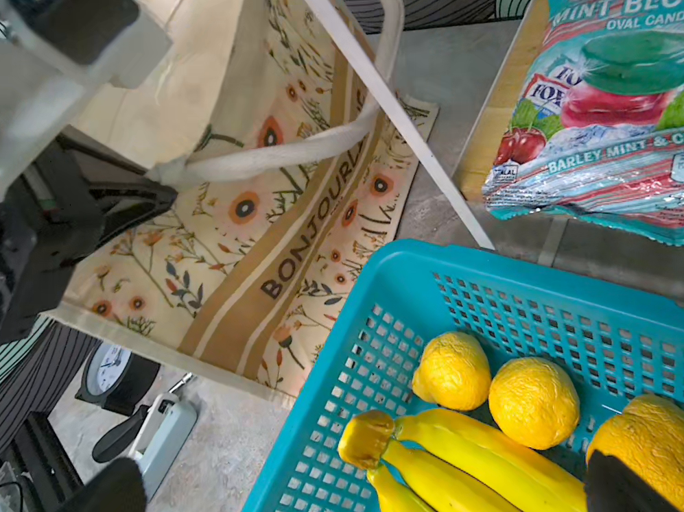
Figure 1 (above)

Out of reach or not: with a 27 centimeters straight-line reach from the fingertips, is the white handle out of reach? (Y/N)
N.

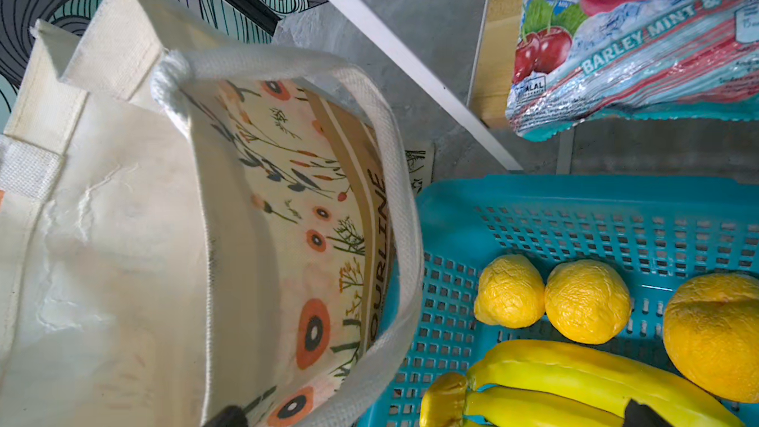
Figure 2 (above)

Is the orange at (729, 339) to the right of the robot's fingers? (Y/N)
Y.

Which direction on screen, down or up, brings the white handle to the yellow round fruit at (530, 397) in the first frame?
Down.

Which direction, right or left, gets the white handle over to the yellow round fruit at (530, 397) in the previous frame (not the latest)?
Right.

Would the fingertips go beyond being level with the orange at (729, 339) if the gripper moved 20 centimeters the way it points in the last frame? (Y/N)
Y.

